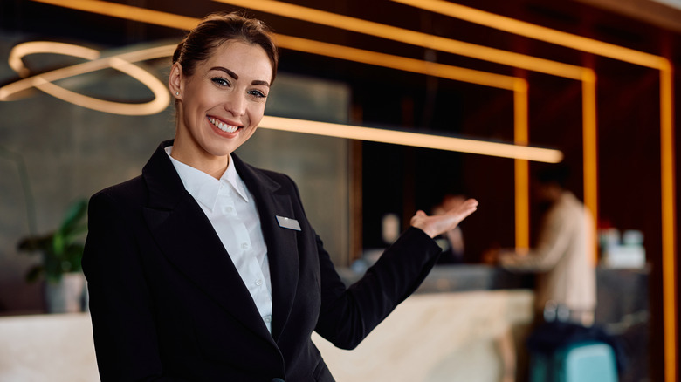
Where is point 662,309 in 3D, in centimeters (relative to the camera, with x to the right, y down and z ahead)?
(256, 94, 509)

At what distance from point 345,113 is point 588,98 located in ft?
7.27

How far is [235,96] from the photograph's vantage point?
3.32ft

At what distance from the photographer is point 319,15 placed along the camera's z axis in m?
4.54

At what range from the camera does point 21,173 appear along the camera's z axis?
4.57 meters

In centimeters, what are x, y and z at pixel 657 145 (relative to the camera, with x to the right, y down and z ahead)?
(258, -37, 521)

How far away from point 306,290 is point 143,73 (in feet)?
6.47

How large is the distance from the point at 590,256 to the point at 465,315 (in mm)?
1198

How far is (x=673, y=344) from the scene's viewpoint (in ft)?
16.6

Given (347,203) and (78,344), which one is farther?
(347,203)

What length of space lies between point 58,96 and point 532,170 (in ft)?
15.4

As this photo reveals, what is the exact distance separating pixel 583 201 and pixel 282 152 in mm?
2722

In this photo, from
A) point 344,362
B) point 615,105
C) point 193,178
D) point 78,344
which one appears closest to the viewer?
point 193,178

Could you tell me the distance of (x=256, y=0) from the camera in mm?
4184

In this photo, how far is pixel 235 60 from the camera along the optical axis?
100 centimetres

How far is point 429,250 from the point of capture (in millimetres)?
1271

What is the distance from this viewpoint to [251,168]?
46.9 inches

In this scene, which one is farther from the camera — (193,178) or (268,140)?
(268,140)

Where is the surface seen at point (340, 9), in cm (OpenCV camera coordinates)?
(0, -125, 438)

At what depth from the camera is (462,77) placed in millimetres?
6430

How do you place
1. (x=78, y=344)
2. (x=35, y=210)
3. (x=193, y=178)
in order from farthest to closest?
(x=35, y=210) → (x=78, y=344) → (x=193, y=178)

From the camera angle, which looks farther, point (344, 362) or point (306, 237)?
point (344, 362)

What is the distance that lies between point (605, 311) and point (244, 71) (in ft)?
12.7
